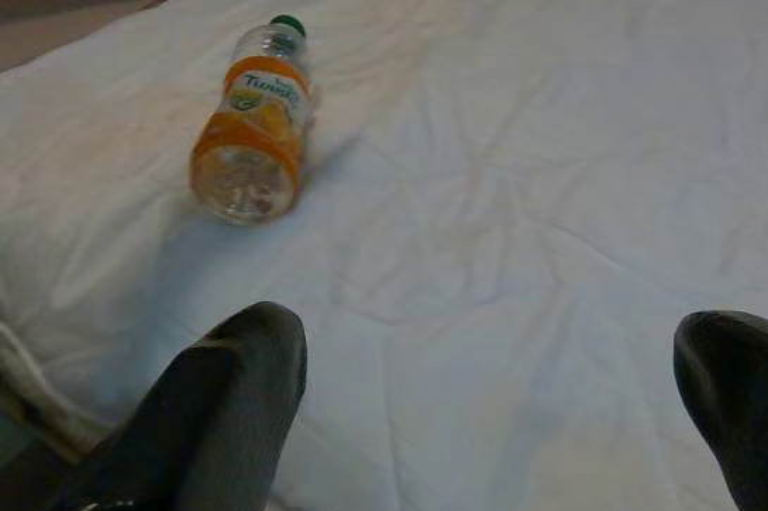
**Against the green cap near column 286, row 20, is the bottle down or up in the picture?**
Down.

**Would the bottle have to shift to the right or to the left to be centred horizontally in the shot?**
Right.

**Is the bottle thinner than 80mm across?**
Yep.

